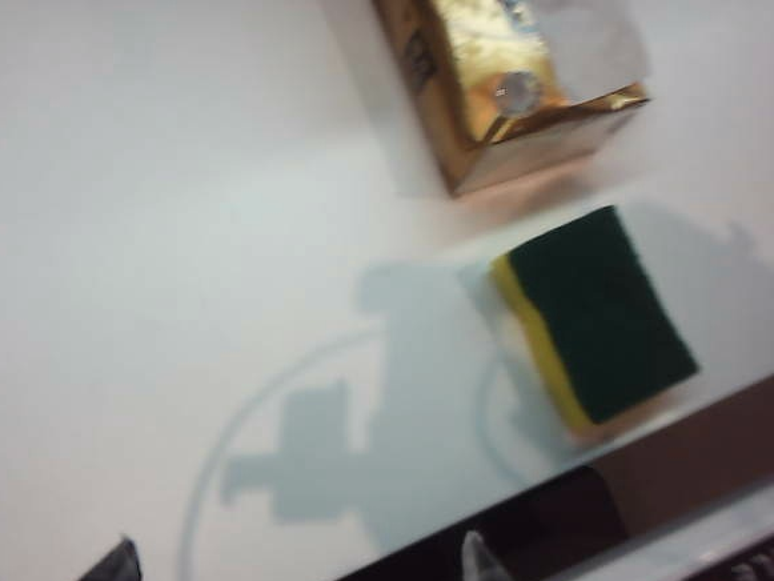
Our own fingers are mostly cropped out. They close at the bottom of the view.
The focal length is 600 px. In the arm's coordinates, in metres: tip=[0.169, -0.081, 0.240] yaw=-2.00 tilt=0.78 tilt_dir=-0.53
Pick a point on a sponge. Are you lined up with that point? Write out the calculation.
Sponge: pixel (606, 345)
Spot straight below the gripper: (295, 510)
Error right in the image ≈ 0.157 m
Error up in the image ≈ 0.086 m
Image right, in the arm's axes = (cos(yaw), sin(yaw)) = (cos(-2.00), sin(-2.00)) = (-0.416, -0.909)
Image up, in the arm's axes = (-sin(yaw), cos(yaw)) = (0.909, -0.416)
Move = error right × image right + error up × image up = 0.157 × (-0.416, -0.909) + 0.086 × (0.909, -0.416) = (0.013, -0.178) m
Target = tip + move = (0.169, -0.081) + (0.013, -0.178) = (0.182, -0.259) m
Length of the move = √(0.013² + (-0.178)²) = 0.178 m
Lined up (within 0.02 m)? 0.178 ≥ 0.02, so no
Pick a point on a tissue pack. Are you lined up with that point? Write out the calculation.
Tissue pack: pixel (521, 85)
Spot straight below the gripper: (295, 510)
Error right in the image ≈ 0.100 m
Error up in the image ≈ 0.203 m
Image right, in the arm's axes = (cos(yaw), sin(yaw)) = (cos(-2.00), sin(-2.00)) = (-0.416, -0.909)
Image up, in the arm's axes = (-sin(yaw), cos(yaw)) = (0.909, -0.416)
Move = error right × image right + error up × image up = 0.100 × (-0.416, -0.909) + 0.203 × (0.909, -0.416) = (0.143, -0.175) m
Target = tip + move = (0.169, -0.081) + (0.143, -0.175) = (0.312, -0.256) m
Length of the move = √(0.143² + (-0.175)²) = 0.226 m
Lined up (within 0.02 m)? 0.226 ≥ 0.02, so no
